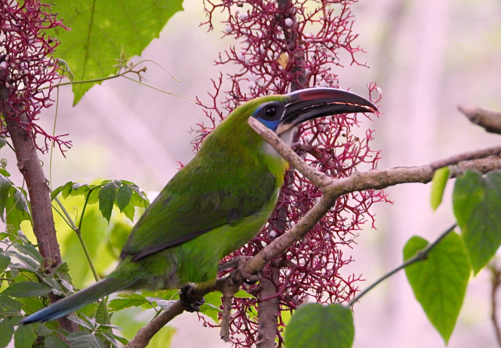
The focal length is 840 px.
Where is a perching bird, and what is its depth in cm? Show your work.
Position in the image: (213, 200)
Edge pixels: (25, 323), (340, 90)
Apparent size = √((340 - 25)² + (323 - 90)²) = 392 px
Real size ≈ 32.0 cm
Distance = focal length · real size / apparent size = 840 · 32.0 / 392 = 68.6 cm
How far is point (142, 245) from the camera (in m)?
0.670
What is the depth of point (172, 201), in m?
0.709
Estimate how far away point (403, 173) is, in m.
0.451
